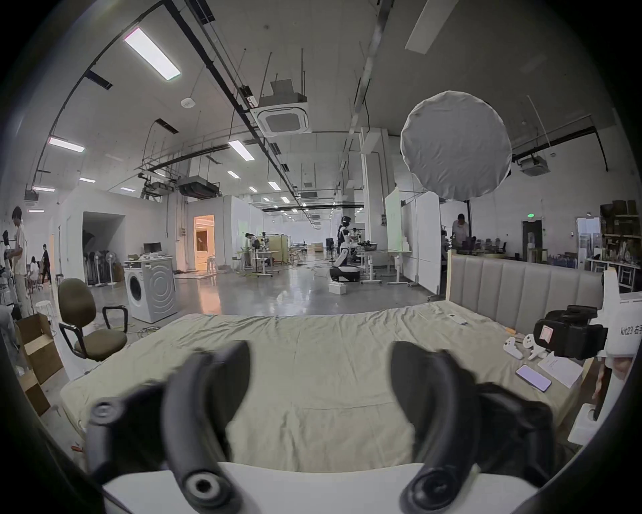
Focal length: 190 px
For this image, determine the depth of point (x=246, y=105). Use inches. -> 116.9 inches.
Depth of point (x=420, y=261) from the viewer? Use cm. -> 339.0 centimetres.
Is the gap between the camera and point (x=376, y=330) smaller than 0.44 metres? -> No.
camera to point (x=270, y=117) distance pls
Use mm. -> 2761 millimetres.
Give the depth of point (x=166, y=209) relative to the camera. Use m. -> 5.790 metres.
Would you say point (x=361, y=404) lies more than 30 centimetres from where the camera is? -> Yes.
